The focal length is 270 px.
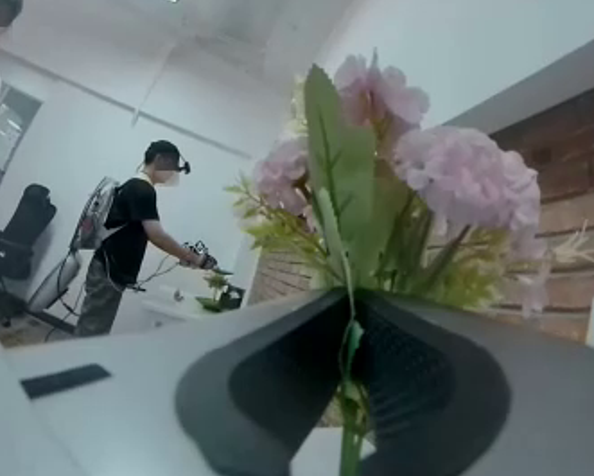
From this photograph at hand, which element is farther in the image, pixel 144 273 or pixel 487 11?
pixel 144 273

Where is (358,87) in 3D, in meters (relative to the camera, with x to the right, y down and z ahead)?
(0.024, -0.062, 0.098)

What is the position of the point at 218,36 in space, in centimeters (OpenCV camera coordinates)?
(-94.7, -203.7, 237.5)

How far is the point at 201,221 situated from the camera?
255.4cm

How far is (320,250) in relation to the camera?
4.79 inches

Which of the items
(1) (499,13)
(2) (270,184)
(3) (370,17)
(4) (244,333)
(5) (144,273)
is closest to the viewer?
(4) (244,333)

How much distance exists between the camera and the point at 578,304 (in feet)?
0.849

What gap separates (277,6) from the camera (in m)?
1.789

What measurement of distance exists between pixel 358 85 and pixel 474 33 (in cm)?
50.0

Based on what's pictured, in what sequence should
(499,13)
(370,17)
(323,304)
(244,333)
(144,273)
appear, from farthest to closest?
(144,273), (370,17), (499,13), (323,304), (244,333)

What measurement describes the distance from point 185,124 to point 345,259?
2871 mm

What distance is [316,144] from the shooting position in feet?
0.340

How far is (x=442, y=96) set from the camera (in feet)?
1.375

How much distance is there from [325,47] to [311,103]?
2327mm

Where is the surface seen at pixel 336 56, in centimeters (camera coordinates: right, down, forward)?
(20.5, -109.8, 139.8)

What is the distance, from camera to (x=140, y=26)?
2.304m

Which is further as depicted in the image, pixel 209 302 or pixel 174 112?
pixel 174 112

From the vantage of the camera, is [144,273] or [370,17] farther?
[144,273]

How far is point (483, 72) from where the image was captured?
0.319 m

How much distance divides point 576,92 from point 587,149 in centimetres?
9.4

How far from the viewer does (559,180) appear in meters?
0.301

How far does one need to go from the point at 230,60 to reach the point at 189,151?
1133 mm

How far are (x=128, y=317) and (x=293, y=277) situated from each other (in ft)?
5.694
